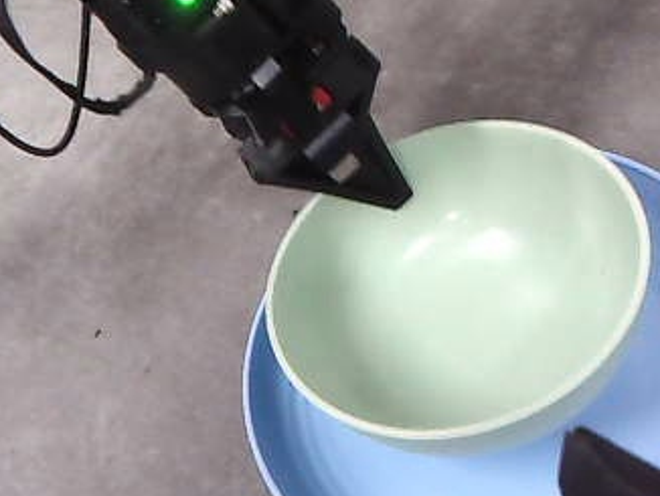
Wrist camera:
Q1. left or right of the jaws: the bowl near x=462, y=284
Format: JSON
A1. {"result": "right"}

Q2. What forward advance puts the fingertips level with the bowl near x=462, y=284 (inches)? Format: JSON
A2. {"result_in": 9}

